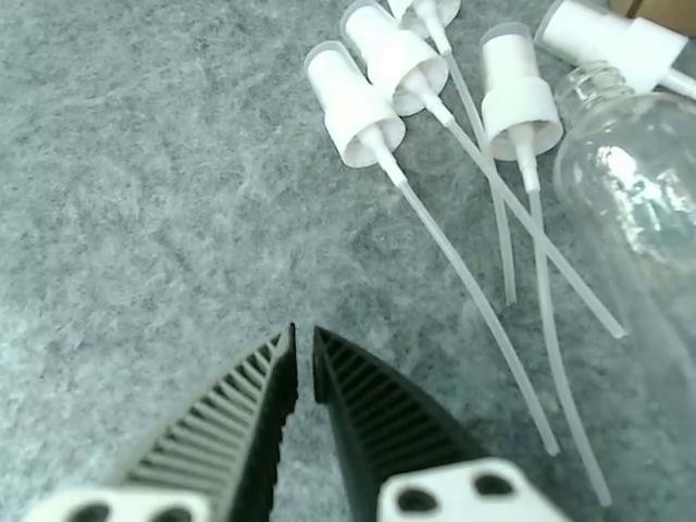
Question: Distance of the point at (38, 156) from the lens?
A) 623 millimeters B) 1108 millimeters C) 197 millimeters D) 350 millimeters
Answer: C

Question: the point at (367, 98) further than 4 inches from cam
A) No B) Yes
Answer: B

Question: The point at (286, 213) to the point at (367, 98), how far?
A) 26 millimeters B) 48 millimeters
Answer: B

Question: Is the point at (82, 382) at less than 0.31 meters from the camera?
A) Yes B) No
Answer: A

